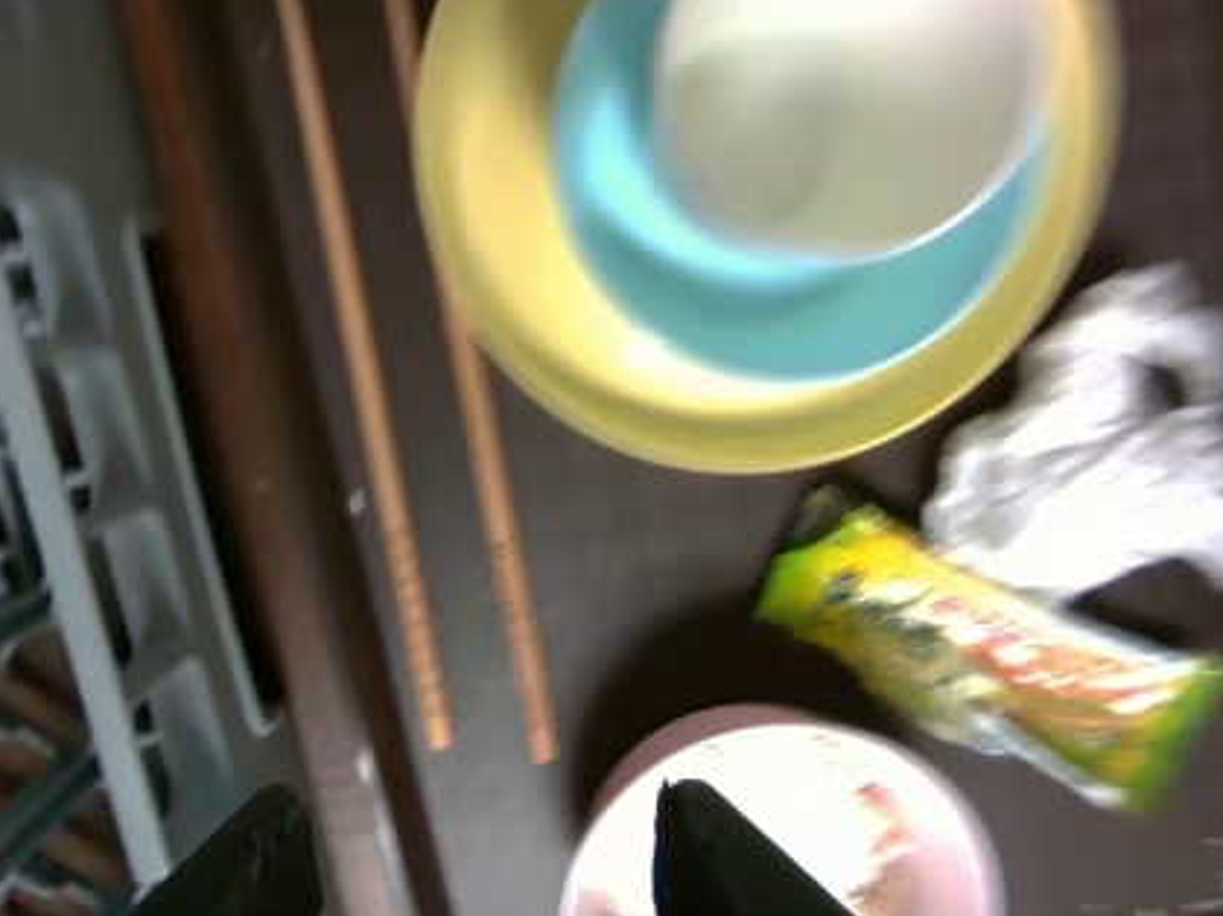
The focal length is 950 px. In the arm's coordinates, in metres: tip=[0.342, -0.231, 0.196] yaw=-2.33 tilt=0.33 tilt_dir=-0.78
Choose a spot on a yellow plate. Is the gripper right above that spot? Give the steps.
Yellow plate: pixel (704, 421)
Where the gripper would land: (467, 529)
Offset right in the picture ≈ 0.070 m
Offset up in the picture ≈ 0.034 m
Picture right, in the arm's axes = (cos(yaw), sin(yaw)) = (cos(-2.33), sin(-2.33)) = (-0.688, -0.725)
Picture up, in the arm's axes = (-sin(yaw), cos(yaw)) = (0.725, -0.688)
Move = offset right × picture right + offset up × picture up = 0.070 × (-0.688, -0.725) + 0.034 × (0.725, -0.688) = (-0.024, -0.074) m
Goal = tip + move = (0.342, -0.231) + (-0.024, -0.074) = (0.318, -0.305) m
Distance to move = √((-0.024)² + (-0.074)²) = 0.078 m
Lined up (within 0.02 m)? 0.078 ≥ 0.02, so no
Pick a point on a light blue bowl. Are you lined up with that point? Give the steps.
Light blue bowl: pixel (780, 316)
Where the gripper would land: (467, 529)
Offset right in the picture ≈ 0.087 m
Offset up in the picture ≈ 0.064 m
Picture right, in the arm's axes = (cos(yaw), sin(yaw)) = (cos(-2.33), sin(-2.33)) = (-0.688, -0.725)
Picture up, in the arm's axes = (-sin(yaw), cos(yaw)) = (0.725, -0.688)
Move = offset right × picture right + offset up × picture up = 0.087 × (-0.688, -0.725) + 0.064 × (0.725, -0.688) = (-0.013, -0.107) m
Goal = tip + move = (0.342, -0.231) + (-0.013, -0.107) = (0.329, -0.338) m
Distance to move = √((-0.013)² + (-0.107)²) = 0.108 m
Lined up (within 0.02 m)? 0.108 ≥ 0.02, so no
